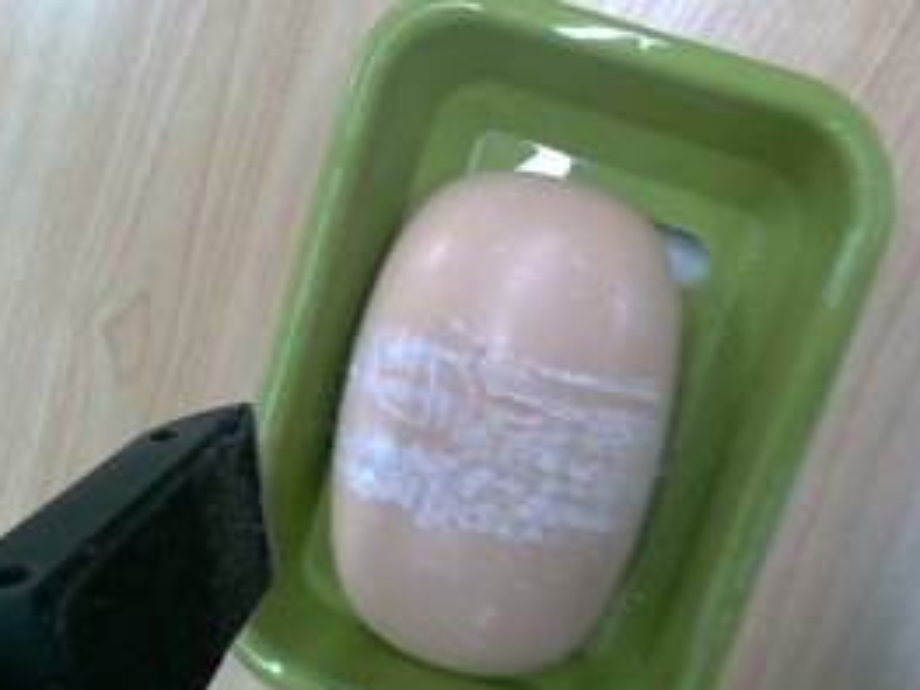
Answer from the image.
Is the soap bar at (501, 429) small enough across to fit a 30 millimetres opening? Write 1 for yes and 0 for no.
0

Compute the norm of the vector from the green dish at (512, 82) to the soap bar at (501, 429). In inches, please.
2.4 inches

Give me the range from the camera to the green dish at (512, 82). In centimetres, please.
13.0 centimetres

